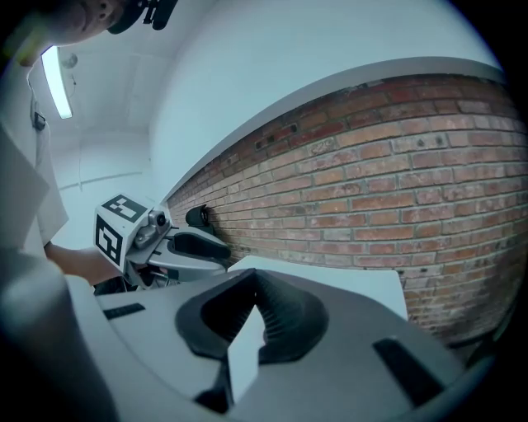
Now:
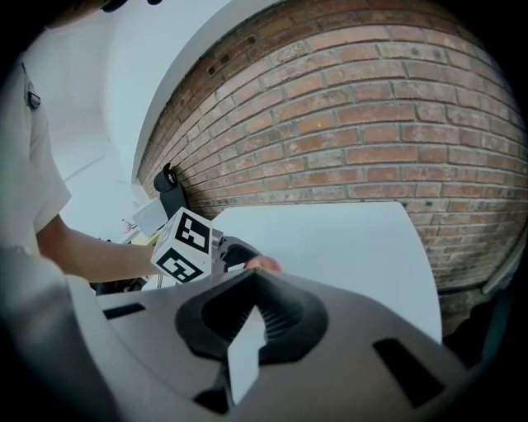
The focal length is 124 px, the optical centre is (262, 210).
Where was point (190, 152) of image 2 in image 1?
[227, 202]
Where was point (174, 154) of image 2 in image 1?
[211, 198]
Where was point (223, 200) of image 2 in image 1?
[246, 248]
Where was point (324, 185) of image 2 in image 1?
[335, 253]
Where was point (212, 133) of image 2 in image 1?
[250, 194]
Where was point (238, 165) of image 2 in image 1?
[266, 224]
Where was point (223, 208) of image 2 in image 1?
[245, 255]
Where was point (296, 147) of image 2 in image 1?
[316, 222]
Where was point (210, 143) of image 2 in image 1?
[247, 201]
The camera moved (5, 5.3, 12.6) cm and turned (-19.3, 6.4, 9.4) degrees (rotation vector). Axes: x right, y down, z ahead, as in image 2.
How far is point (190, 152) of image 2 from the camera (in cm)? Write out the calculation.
Match in image 1: (227, 202)
Lens distortion: too large to triangulate
Depth by eye ≈ 60.4 cm
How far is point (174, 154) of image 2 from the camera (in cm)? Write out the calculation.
Match in image 1: (211, 198)
Lens distortion: too large to triangulate
Depth by eye ≈ 68.1 cm
